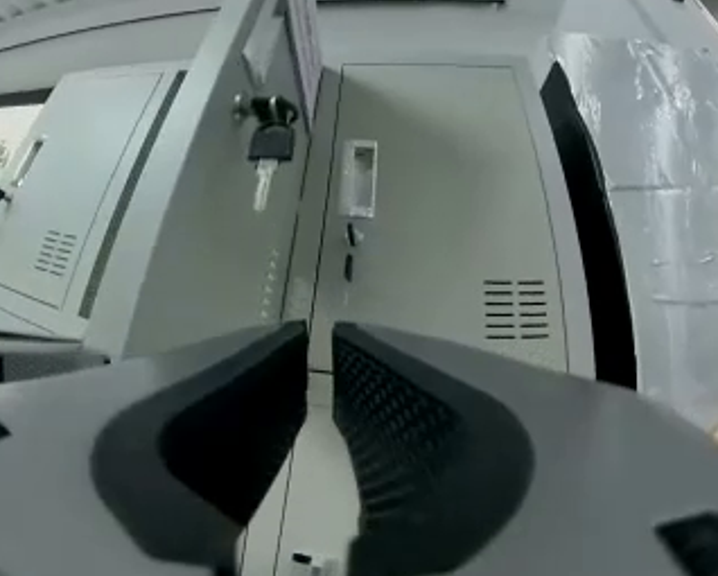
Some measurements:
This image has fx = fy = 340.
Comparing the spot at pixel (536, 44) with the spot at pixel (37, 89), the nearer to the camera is the spot at pixel (536, 44).
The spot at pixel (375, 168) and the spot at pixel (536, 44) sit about 1125 millimeters from each other.
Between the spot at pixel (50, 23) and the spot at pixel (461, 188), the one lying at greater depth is the spot at pixel (50, 23).
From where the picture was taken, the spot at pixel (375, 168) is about 393 millimeters away.
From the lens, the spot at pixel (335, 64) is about 431 millimeters away.
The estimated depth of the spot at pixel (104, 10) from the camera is 1039 millimeters.
